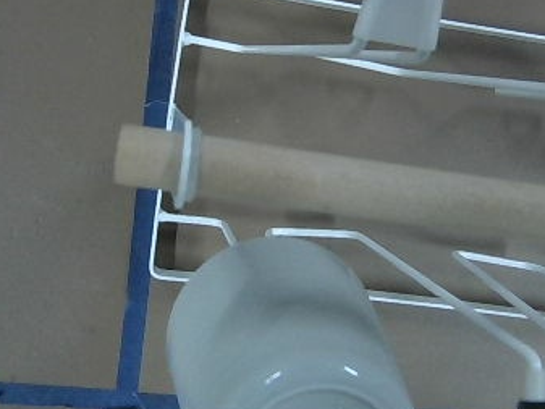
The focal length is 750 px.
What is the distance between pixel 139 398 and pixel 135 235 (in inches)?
2.98

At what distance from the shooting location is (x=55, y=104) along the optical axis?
32.6 cm

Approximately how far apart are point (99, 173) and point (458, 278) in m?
0.174

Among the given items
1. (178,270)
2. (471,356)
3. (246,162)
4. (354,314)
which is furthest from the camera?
(471,356)

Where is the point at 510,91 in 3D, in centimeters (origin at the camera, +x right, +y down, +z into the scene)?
(11.1, -5.3, 34.9)

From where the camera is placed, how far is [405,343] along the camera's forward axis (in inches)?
14.27

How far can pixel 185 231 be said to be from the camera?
340mm

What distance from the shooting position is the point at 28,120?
12.79 inches

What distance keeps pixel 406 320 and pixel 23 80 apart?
0.207 meters

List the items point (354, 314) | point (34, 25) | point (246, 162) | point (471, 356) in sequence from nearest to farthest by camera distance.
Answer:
point (246, 162)
point (354, 314)
point (34, 25)
point (471, 356)

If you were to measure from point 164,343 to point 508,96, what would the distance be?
19.7 centimetres

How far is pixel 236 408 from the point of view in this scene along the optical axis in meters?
0.187

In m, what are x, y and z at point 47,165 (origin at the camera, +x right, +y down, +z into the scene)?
(-0.098, -0.017, 0.329)

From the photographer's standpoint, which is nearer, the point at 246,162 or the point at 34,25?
the point at 246,162

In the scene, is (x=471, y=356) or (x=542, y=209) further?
(x=471, y=356)

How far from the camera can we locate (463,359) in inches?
14.47

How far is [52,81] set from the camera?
324mm

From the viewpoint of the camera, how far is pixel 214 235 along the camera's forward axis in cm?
34.2

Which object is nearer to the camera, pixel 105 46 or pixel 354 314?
pixel 354 314

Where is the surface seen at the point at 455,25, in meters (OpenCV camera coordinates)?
(0.083, -0.081, 0.337)

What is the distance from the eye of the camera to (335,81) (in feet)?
1.110

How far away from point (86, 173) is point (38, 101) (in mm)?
38
